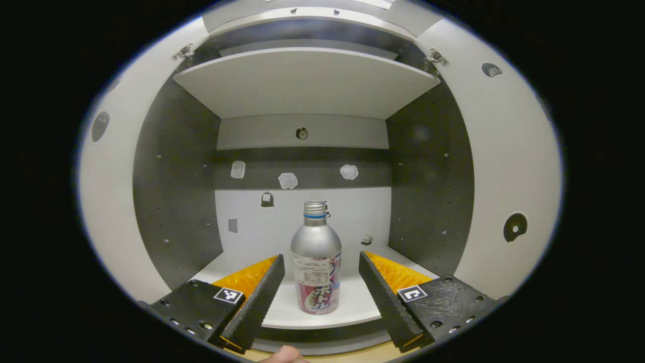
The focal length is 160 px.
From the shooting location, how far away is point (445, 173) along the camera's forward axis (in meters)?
0.227

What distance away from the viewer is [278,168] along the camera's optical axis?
37.8 centimetres

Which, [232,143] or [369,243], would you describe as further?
[369,243]

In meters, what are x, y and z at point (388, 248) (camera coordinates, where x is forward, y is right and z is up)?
(0.399, 0.190, -0.206)

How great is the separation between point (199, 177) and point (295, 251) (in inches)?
11.34

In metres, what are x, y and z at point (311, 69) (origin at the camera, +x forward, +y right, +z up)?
(0.204, -0.018, 0.220)

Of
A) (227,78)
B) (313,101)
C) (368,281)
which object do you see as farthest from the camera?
(313,101)

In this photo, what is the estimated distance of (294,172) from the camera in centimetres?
38.5

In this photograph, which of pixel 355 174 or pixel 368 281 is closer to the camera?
pixel 368 281

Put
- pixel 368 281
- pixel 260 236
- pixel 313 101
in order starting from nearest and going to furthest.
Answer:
pixel 368 281 → pixel 313 101 → pixel 260 236

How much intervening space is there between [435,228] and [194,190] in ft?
1.622

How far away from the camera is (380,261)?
4.68 inches

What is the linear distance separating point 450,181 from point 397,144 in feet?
0.658

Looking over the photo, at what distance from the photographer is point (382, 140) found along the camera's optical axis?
420 millimetres

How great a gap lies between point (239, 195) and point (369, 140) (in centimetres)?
37.8

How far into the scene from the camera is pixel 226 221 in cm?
35.7

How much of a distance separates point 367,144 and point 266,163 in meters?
0.269

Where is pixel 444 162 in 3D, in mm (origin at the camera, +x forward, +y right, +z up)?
(228, 220, 46)

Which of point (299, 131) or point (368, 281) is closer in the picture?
point (368, 281)

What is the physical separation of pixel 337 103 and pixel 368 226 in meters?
0.365

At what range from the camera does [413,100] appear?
0.920 feet

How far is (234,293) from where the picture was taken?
0.065m

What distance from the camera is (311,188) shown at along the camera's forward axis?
39.2 cm
